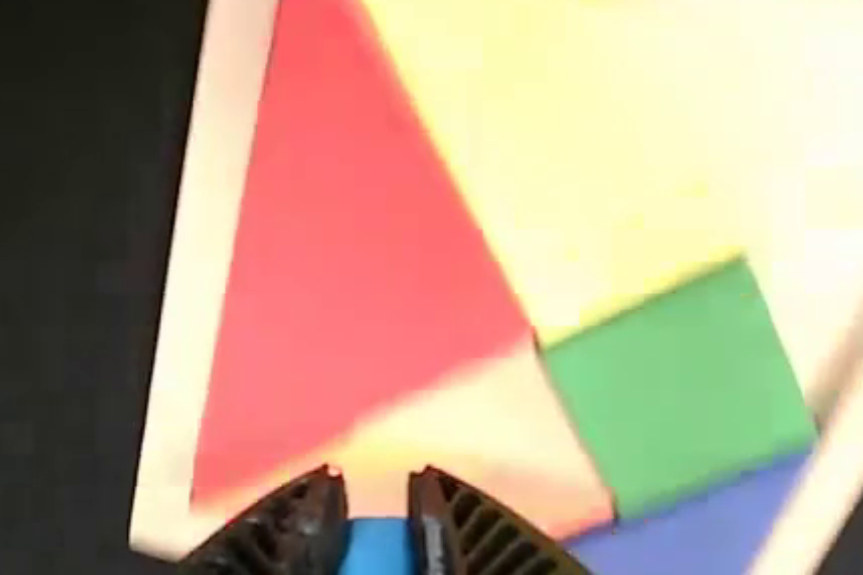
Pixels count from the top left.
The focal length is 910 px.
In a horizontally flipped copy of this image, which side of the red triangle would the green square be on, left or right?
left
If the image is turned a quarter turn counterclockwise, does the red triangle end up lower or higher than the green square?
lower
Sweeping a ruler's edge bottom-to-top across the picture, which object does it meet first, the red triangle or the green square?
the green square
